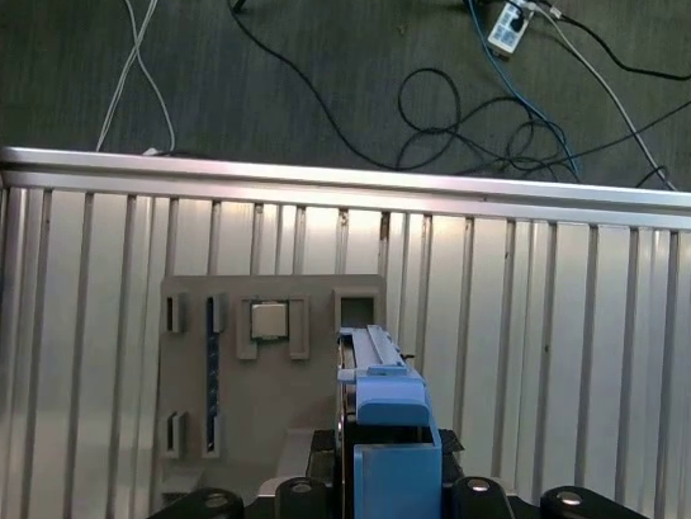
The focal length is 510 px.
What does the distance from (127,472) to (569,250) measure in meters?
0.467

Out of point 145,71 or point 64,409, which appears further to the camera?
point 145,71

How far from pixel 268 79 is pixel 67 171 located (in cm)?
93.4

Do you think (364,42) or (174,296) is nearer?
(174,296)

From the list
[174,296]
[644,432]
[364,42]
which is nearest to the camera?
[174,296]

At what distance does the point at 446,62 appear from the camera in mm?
1326

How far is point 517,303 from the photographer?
476 millimetres

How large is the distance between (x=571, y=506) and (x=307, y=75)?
133.9cm

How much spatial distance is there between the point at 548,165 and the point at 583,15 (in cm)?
41.8

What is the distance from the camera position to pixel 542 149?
1.329 meters

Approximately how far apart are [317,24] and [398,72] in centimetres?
24.9

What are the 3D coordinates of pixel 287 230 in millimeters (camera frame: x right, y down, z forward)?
(-55, -27, 475)

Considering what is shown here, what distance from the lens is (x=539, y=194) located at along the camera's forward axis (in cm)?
47.6

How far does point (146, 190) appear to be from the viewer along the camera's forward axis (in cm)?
47.3

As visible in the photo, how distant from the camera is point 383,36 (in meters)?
1.325

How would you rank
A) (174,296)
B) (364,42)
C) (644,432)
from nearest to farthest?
(174,296), (644,432), (364,42)

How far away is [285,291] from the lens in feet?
1.523

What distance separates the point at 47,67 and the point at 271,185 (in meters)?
1.198

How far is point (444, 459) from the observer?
0.134 metres

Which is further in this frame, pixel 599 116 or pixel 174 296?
pixel 599 116

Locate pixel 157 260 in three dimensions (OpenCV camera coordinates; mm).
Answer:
(-177, 1, 474)

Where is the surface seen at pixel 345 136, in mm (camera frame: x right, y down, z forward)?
(0, -323, 1324)

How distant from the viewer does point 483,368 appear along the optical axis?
0.475 meters
